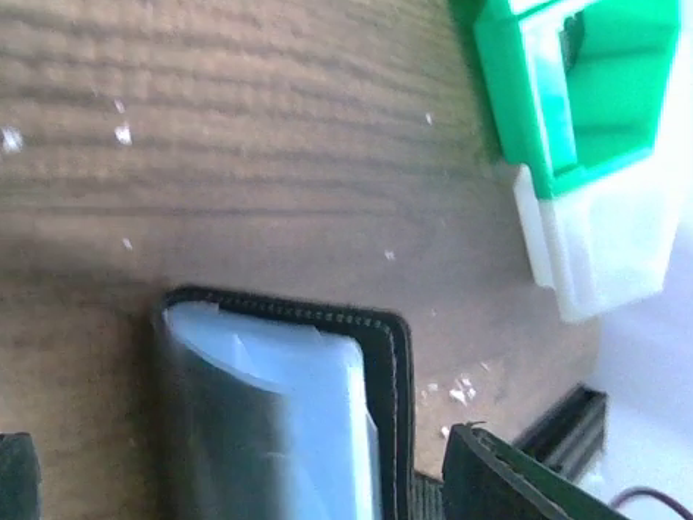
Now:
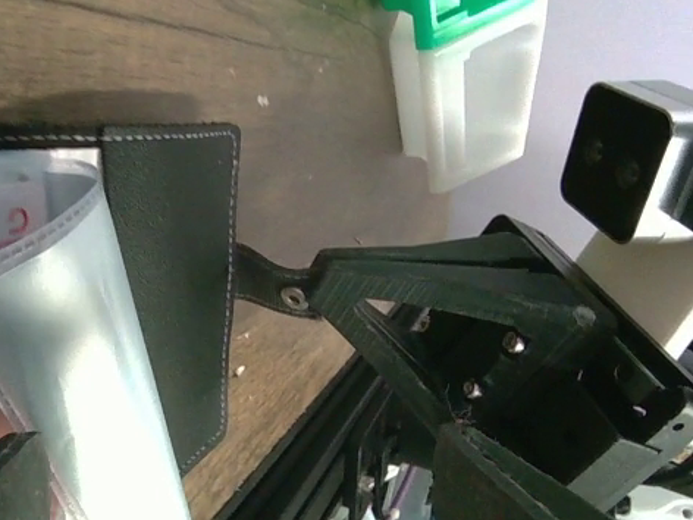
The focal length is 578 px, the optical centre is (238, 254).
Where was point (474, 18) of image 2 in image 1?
[592, 171]
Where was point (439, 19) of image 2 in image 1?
[556, 175]
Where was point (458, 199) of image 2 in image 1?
[609, 322]
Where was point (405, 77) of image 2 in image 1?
[530, 217]
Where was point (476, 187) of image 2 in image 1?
[629, 311]
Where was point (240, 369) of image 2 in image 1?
hidden
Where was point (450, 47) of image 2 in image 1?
[569, 196]
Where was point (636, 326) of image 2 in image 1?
out of view
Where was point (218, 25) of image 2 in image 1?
[353, 206]
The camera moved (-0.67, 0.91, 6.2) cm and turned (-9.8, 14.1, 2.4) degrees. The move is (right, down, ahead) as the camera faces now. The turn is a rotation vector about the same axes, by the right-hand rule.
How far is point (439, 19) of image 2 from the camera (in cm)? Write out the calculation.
Same point in image 1: (556, 175)
Lens distortion: small
Corrected for the turn = (556, 175) rotated by (9.8, -14.1, -2.4) degrees = (393, 73)
Shift in y = 73 - 19 = 54 px
Pixels from centre = 73 - 254 = -181 px
Depth = (focal length × move down - pixels from centre × move ahead) / shift = (578 × 0.91 - (-181) × 6.2) / 54 = (525.98 - (-1122.2)) / 54 = 1648.18 / 54 = 30.5 cm
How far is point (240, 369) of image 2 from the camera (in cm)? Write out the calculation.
Same point in image 1: hidden, so can't triangulate
Depth ≈ 22.9 cm
